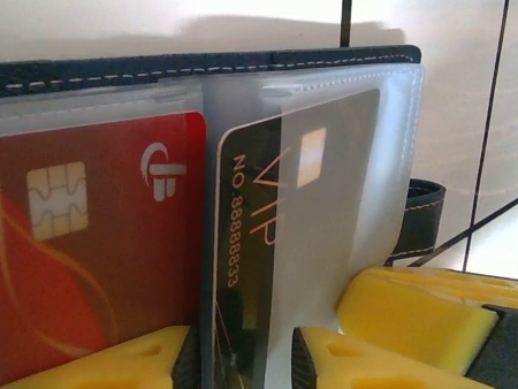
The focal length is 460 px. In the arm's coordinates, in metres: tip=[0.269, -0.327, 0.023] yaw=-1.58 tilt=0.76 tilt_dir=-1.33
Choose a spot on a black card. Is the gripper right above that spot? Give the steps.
Black card: at (269, 236)
Spot straight below the gripper: (245, 346)
Offset right in the picture ≈ 0.003 m
Offset up in the picture ≈ 0.025 m
Picture right, in the arm's axes = (cos(yaw), sin(yaw)) = (cos(-1.58), sin(-1.58)) = (-0.009, -1.000)
Picture up, in the arm's axes = (-sin(yaw), cos(yaw)) = (1.000, -0.009)
Move = offset right × picture right + offset up × picture up = 0.003 × (-0.009, -1.000) + 0.025 × (1.000, -0.009) = (0.025, -0.003) m
Target = tip + move = (0.269, -0.327) + (0.025, -0.003) = (0.294, -0.330) m
Distance to move = √(0.025² + (-0.003)²) = 0.025 m
Lined up (within 0.02 m)? 0.025 ≥ 0.02, so no
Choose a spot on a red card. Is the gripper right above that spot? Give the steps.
Red card: at (22, 248)
Spot straight below the gripper: (245, 346)
Offset right in the picture ≈ -0.038 m
Offset up in the picture ≈ 0.033 m
Picture right, in the arm's axes = (cos(yaw), sin(yaw)) = (cos(-1.58), sin(-1.58)) = (-0.009, -1.000)
Picture up, in the arm's axes = (-sin(yaw), cos(yaw)) = (1.000, -0.009)
Move = offset right × picture right + offset up × picture up = -0.038 × (-0.009, -1.000) + 0.033 × (1.000, -0.009) = (0.033, 0.038) m
Target = tip + move = (0.269, -0.327) + (0.033, 0.038) = (0.302, -0.289) m
Distance to move = √(0.033² + 0.038²) = 0.050 m
Lined up (within 0.02 m)? 0.050 ≥ 0.02, so no
